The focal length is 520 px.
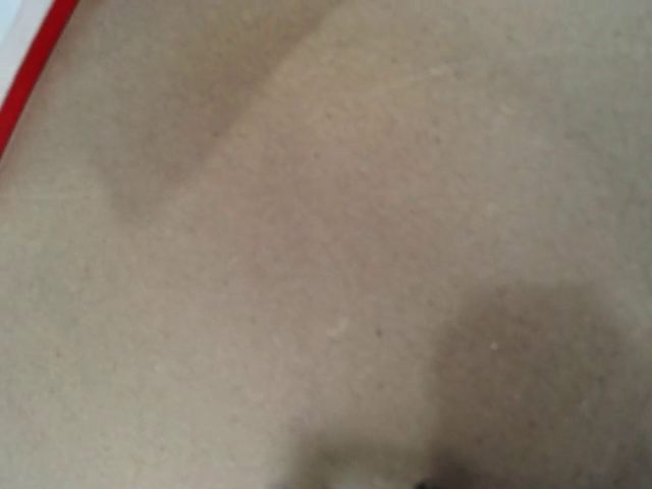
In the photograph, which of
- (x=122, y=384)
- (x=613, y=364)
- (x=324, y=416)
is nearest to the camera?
(x=613, y=364)

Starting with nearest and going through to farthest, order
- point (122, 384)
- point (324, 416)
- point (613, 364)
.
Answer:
1. point (613, 364)
2. point (324, 416)
3. point (122, 384)

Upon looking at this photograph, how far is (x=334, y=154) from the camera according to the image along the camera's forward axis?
0.106m

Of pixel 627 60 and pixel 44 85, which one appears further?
pixel 44 85

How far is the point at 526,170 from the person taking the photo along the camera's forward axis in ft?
0.299

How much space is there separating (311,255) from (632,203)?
0.062 metres

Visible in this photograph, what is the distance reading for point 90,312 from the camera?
13.1 cm

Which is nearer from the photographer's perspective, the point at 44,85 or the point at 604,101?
the point at 604,101

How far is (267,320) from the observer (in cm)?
11.1

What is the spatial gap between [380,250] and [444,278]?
14mm

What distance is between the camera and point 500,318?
9.3 centimetres

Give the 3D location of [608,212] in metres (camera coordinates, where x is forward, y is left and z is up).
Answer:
(0.085, -0.051, 0.006)

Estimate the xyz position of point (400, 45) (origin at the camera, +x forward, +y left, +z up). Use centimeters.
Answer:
(10.2, -1.6, 4.1)

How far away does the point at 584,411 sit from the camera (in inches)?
3.36

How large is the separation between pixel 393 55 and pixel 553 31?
3.2 cm

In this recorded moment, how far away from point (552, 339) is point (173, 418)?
8.6 centimetres

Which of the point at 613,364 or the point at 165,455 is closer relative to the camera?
the point at 613,364

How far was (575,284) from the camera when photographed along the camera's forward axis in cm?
8.7

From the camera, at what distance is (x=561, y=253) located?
0.290 ft

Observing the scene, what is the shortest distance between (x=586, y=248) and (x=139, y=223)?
0.330ft

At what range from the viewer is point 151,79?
0.127m

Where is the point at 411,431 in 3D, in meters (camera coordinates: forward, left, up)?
(0.098, -0.018, -0.037)
